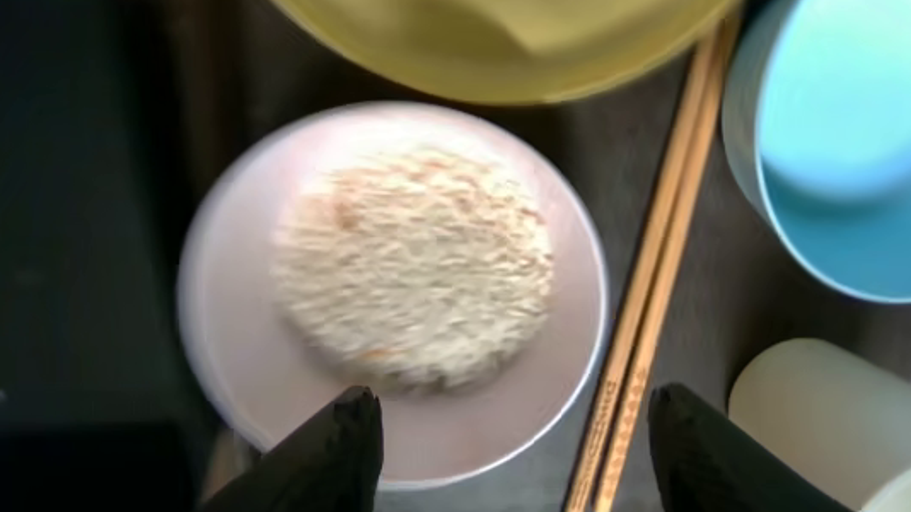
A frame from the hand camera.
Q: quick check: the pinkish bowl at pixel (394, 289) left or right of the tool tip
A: left
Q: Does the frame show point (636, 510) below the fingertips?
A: yes
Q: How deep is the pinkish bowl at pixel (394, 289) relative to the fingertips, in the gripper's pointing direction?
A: 0.098 meters
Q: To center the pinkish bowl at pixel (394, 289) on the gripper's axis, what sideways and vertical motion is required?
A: left: 0.042 meters, down: 0.040 meters
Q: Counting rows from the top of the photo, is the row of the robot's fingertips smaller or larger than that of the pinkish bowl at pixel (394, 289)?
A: larger
